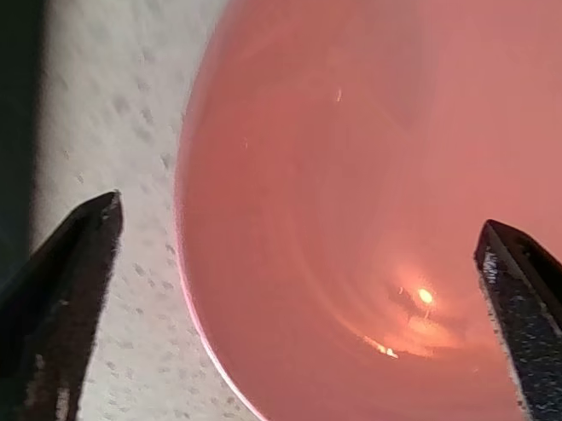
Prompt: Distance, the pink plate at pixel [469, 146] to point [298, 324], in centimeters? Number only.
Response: 7.1

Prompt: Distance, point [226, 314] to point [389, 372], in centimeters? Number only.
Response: 6.2

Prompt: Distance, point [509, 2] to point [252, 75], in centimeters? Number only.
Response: 6.7

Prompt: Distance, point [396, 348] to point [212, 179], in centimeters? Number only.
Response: 8.6

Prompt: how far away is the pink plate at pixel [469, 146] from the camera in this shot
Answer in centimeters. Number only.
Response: 15.8

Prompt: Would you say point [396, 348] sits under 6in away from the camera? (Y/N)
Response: N

